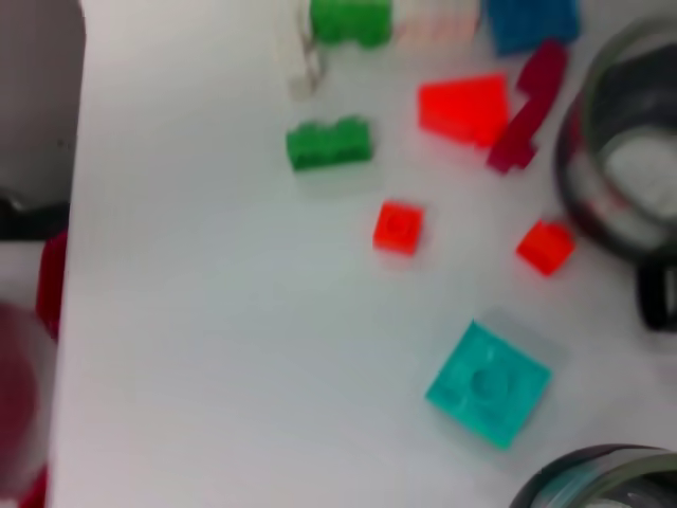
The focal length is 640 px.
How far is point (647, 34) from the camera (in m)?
0.21
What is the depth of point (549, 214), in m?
0.24
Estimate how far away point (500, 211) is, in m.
0.24
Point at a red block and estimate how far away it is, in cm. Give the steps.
Pixel: (400, 221)
Endpoints: (392, 250), (404, 204)
Apparent span = sqrt((404 - 392)^2 + (250 - 204)^2) = 48 px
True span ≈ 1.8 cm
Distance from the camera = focal length * true span / apparent span = 640 * 1.8 / 48 = 24.0 cm
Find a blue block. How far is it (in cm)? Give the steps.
Pixel: (490, 385)
Endpoints: (447, 359), (530, 412)
Apparent span = sqrt((530 - 447)^2 + (412 - 359)^2) = 98 px
True span ≈ 3.1 cm
Distance from the camera = focal length * true span / apparent span = 640 * 3.1 / 98 = 20.2 cm
